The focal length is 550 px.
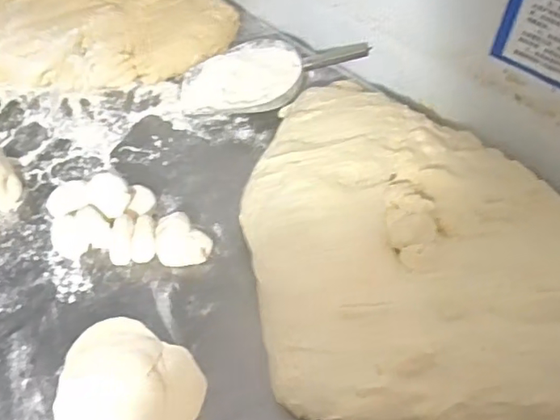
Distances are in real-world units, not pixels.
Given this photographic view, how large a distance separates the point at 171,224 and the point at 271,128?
26.0 cm

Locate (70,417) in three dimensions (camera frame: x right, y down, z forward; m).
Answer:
(-0.238, 0.236, 0.619)

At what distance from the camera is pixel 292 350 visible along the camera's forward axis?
619mm

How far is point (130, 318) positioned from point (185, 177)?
0.240 meters

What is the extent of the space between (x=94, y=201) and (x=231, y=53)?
347mm

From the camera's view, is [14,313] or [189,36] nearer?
[14,313]

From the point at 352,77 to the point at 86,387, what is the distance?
637mm

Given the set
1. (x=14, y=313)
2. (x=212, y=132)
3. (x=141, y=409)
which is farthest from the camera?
(x=212, y=132)

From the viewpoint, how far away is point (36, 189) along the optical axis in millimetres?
819

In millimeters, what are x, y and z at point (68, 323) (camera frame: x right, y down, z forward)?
(-269, 144, 691)

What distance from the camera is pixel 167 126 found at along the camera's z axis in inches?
35.27

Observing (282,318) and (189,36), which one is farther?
(189,36)

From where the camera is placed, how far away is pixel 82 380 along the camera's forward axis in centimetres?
63.6

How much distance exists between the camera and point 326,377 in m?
0.597

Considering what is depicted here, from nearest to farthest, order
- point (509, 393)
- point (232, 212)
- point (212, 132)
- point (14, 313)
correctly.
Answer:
1. point (509, 393)
2. point (14, 313)
3. point (232, 212)
4. point (212, 132)

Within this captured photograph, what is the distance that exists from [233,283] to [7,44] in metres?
0.606

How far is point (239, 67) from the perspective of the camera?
903mm

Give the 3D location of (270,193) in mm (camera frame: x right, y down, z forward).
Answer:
(-13, -22, 725)

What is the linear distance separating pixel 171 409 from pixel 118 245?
0.228 meters

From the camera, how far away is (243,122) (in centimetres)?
89.2

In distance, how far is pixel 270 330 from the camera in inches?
25.45

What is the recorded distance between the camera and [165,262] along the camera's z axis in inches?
28.76

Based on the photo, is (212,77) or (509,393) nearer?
(509,393)
